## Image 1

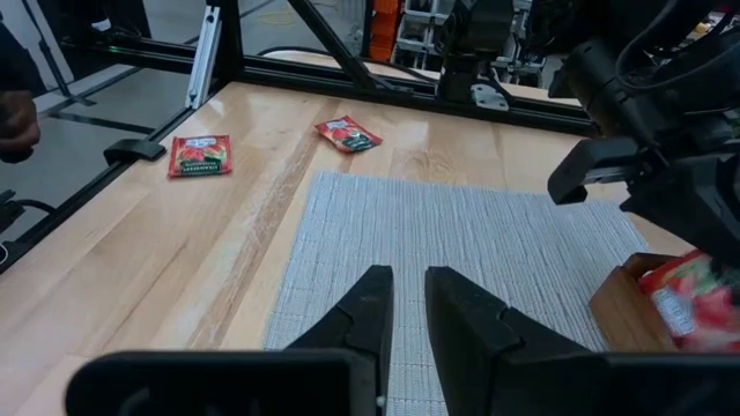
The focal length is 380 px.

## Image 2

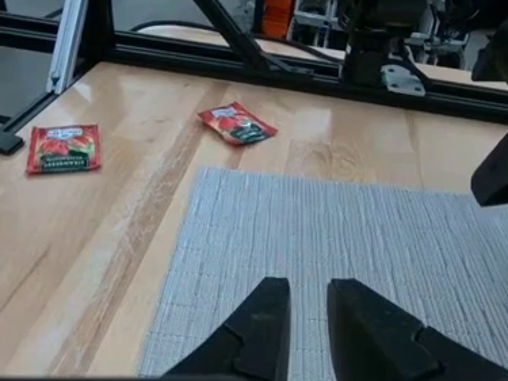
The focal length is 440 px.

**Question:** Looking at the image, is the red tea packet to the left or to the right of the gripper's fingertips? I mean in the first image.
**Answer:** left

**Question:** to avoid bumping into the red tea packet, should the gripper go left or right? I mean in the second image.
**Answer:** right

